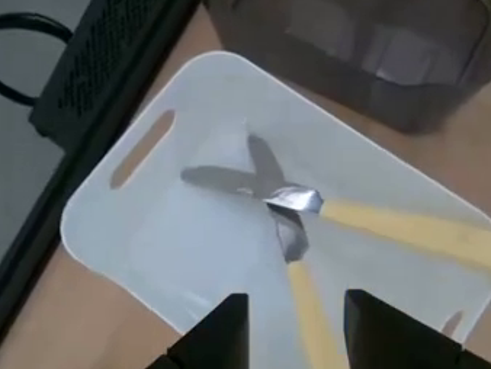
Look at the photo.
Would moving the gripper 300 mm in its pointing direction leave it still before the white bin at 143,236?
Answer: No.
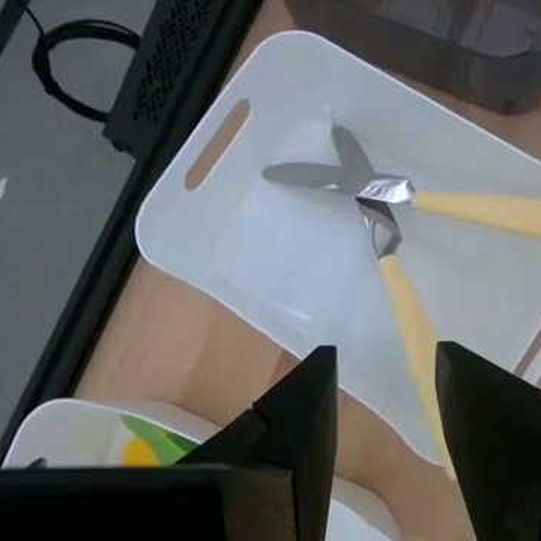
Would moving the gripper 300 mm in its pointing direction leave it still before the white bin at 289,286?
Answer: No.
